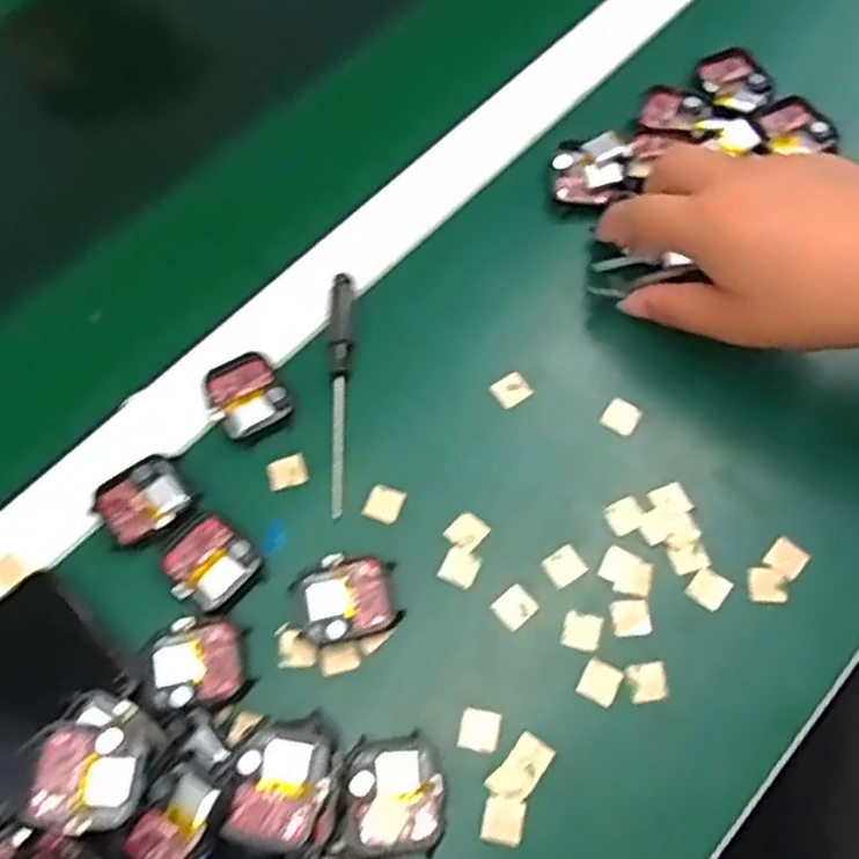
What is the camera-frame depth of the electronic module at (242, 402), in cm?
41.6
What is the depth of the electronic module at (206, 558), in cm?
38.1
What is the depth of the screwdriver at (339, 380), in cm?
41.8
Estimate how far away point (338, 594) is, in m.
0.37
